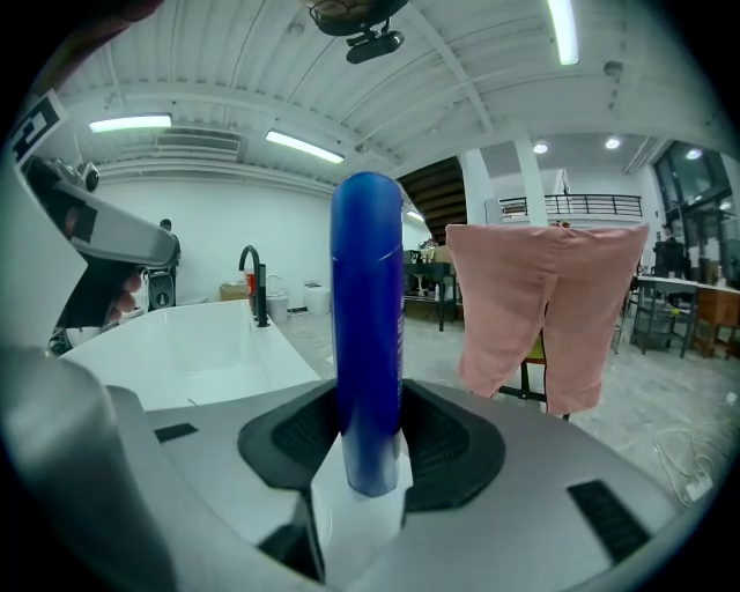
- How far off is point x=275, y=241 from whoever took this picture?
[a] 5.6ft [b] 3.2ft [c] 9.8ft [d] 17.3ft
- c
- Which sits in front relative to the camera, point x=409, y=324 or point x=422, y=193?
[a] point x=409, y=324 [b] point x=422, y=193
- a
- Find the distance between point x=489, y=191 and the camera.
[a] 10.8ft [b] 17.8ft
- a
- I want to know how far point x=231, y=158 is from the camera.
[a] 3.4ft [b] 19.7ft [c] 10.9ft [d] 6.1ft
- d
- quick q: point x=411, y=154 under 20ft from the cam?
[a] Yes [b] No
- a
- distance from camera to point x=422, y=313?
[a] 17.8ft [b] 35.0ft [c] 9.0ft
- c
